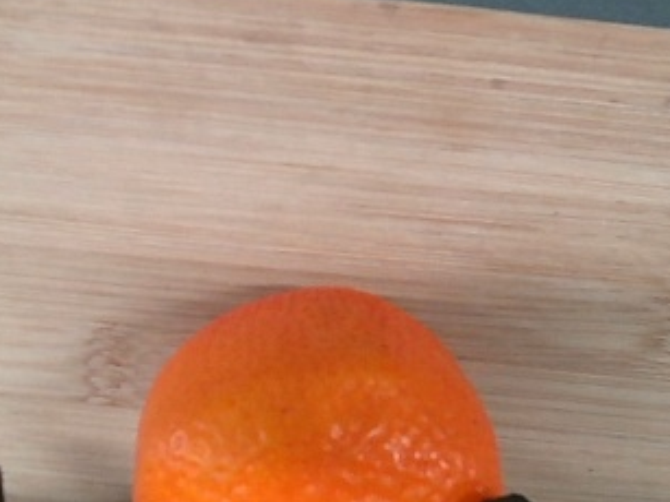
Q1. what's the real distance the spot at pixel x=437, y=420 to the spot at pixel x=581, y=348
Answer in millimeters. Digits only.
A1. 55

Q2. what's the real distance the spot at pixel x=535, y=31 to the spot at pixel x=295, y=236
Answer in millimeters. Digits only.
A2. 64

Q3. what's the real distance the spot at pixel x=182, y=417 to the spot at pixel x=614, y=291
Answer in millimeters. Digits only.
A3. 95

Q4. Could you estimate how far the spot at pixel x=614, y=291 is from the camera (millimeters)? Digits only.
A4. 180

